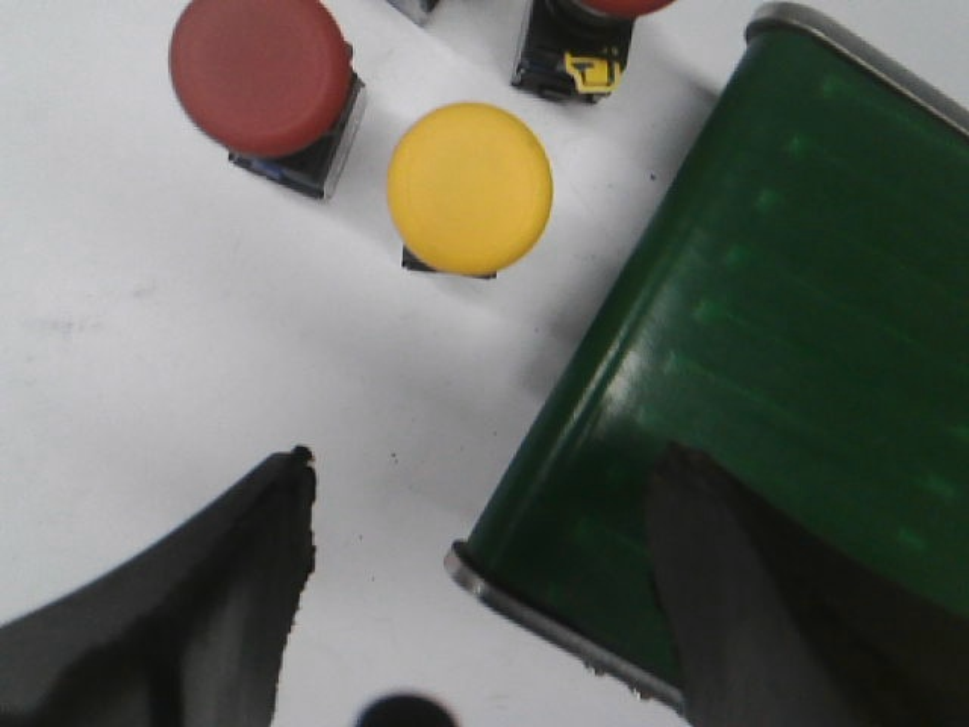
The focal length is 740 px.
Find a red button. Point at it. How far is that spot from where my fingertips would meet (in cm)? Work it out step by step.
Where the fingertips would meet: at (483, 545), depth ≈ 11.6 cm
Red button: at (261, 67), depth ≈ 16.3 cm
Ahead = object depth − fingertip depth = 16.3 − 11.6 = 4.7 cm
Right of the fingertips ≈ -4.8 cm
Down from the fingertips ≈ -9.0 cm
Distance = √(ahead² + right² + down²) = √(4.7² + (-4.8)² + (-9.0)²) = 11.2 cm
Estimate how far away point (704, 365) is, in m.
0.181
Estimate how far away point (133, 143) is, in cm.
23.3
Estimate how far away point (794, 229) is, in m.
0.182
